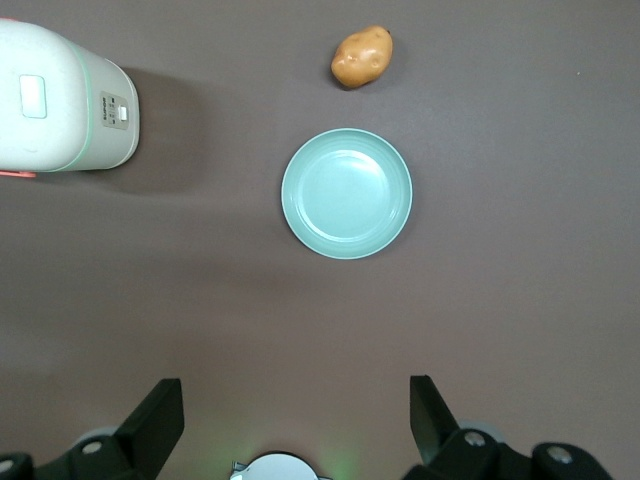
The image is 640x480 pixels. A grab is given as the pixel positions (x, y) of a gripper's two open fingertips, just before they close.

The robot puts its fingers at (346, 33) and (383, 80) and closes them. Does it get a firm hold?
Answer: Yes

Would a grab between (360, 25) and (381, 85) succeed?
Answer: Yes

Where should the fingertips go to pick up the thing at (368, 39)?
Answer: [[351, 30], [372, 88]]

